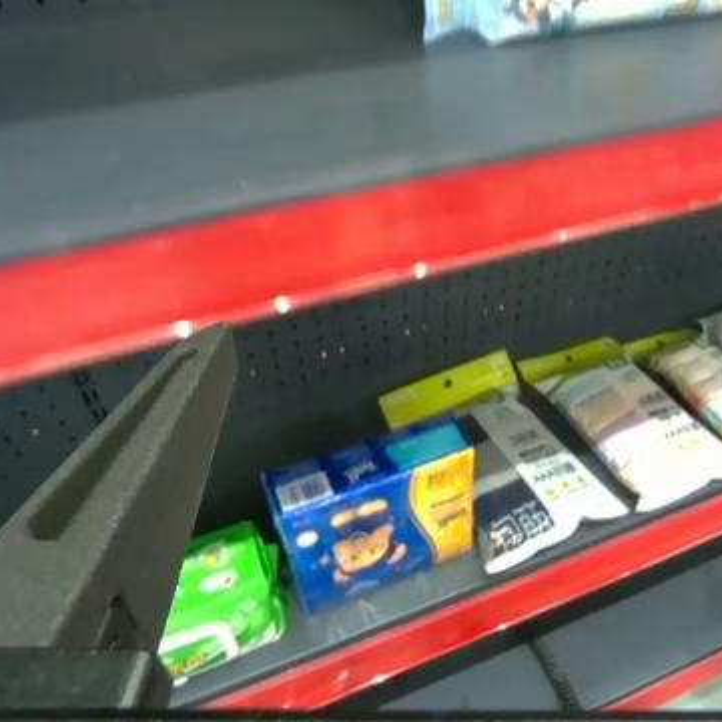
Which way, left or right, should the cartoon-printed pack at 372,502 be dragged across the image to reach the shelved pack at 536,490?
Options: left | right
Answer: right
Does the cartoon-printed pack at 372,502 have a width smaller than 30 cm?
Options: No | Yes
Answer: Yes
